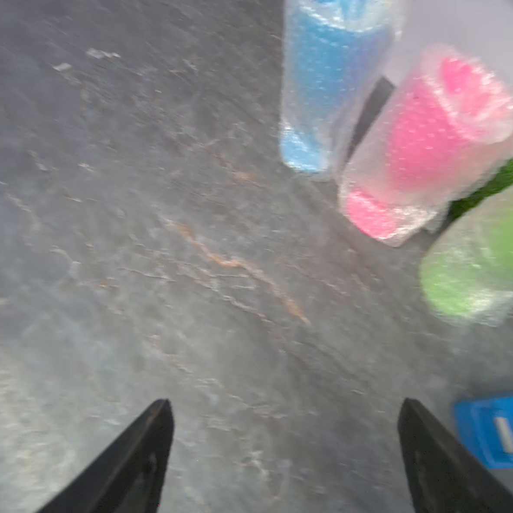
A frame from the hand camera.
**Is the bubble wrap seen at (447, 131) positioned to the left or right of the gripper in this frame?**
That's right.

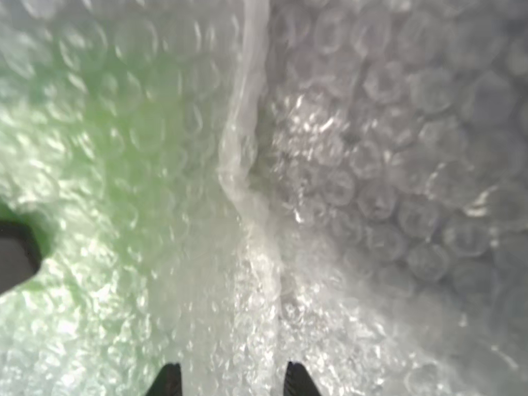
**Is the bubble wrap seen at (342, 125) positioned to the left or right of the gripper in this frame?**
That's right.

